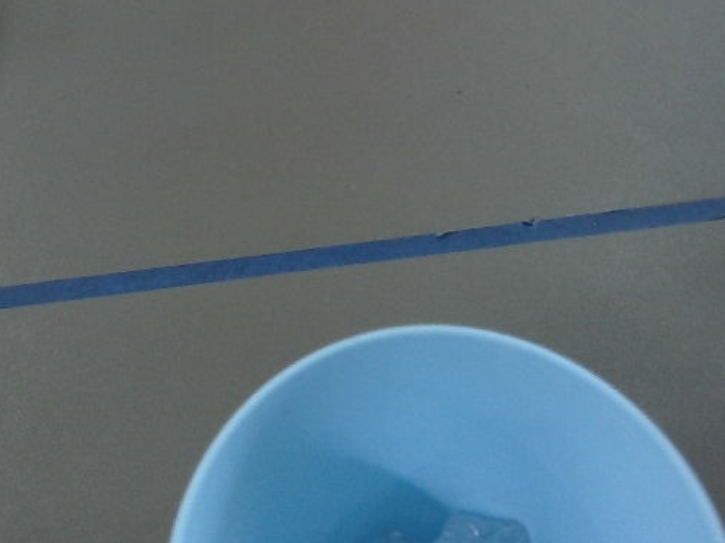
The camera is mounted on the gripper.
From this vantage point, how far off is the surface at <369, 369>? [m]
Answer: 0.128 m
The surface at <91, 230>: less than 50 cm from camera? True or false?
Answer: true
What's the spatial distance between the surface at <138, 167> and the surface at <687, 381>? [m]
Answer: 0.211 m
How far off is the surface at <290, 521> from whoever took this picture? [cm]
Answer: 13.1 cm
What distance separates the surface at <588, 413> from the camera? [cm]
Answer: 12.6 cm
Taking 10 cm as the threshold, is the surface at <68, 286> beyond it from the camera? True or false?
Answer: true
